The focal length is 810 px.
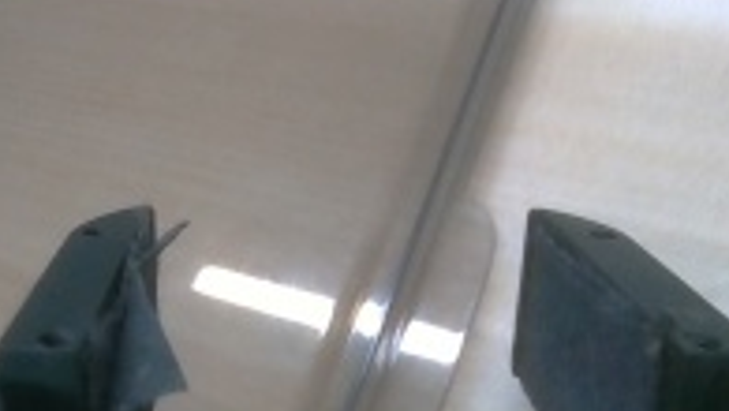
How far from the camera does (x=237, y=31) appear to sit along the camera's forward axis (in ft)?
0.62

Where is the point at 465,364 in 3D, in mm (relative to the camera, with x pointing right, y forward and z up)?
(16, 137, -26)

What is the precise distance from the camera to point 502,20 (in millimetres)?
168

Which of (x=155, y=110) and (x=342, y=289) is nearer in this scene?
(x=342, y=289)

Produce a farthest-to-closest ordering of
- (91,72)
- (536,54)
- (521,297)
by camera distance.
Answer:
(91,72), (536,54), (521,297)

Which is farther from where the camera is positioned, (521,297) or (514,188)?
(514,188)

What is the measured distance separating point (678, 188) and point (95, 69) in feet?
0.44

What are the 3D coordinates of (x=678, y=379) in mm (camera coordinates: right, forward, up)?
(27, 74, -15)

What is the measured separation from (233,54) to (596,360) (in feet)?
0.41

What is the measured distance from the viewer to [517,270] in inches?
5.64

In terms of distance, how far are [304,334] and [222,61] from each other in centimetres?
7.3

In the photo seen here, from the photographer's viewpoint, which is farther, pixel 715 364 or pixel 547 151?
pixel 547 151

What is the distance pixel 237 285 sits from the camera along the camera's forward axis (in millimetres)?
153

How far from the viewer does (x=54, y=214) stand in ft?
0.57

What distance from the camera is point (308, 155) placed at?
0.543 ft

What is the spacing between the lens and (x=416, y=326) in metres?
0.14

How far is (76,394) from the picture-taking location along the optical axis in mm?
68

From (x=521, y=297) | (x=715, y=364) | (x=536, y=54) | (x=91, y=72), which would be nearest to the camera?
(x=715, y=364)

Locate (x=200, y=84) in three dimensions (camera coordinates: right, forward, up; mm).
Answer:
(-38, 184, 28)

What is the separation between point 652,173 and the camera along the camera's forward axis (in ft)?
0.48

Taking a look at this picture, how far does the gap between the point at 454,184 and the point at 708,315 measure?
78 mm

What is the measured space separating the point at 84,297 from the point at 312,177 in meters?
0.09

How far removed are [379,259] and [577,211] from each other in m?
0.04
